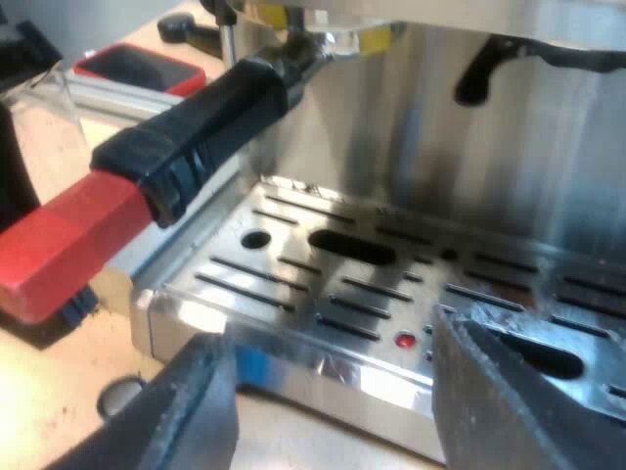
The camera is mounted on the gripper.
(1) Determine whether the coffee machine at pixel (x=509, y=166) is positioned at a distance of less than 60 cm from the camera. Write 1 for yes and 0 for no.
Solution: 1
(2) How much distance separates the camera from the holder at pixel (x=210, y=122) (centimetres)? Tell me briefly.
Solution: The holder at pixel (x=210, y=122) sits about 20.7 cm away.
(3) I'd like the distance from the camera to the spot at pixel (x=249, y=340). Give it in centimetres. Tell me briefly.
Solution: 31.2 cm.
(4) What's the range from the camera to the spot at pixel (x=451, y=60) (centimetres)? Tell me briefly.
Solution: 30.7 cm or so.
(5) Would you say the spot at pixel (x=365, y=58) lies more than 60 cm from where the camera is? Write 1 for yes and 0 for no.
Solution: 0
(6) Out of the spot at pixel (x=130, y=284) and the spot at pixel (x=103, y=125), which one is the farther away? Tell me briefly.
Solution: That would be the spot at pixel (x=103, y=125).
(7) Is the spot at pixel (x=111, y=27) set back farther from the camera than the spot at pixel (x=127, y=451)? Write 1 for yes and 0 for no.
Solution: 1
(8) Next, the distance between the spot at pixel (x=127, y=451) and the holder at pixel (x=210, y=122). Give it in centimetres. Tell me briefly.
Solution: I get 15.1 cm.
